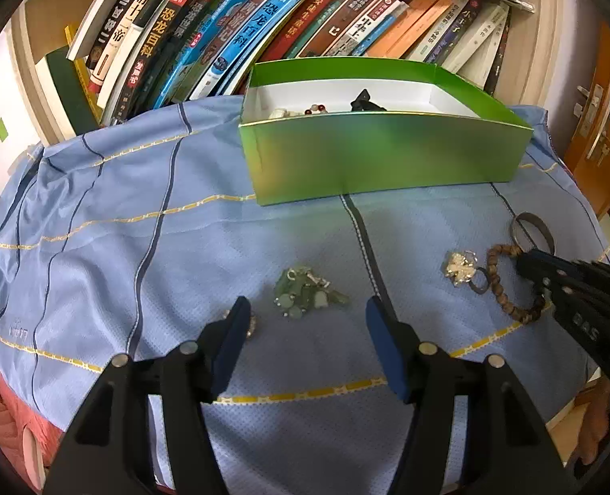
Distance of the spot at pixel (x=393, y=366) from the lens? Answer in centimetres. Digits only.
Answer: 7.6
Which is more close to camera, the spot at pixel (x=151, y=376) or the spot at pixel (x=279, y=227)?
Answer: spot at pixel (x=151, y=376)
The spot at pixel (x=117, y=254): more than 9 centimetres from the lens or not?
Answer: Yes
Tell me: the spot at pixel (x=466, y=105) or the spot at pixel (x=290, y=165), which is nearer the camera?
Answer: spot at pixel (x=290, y=165)
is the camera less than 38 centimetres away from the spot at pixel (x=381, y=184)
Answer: Yes
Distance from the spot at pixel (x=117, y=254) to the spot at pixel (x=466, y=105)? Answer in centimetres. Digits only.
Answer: 43.5
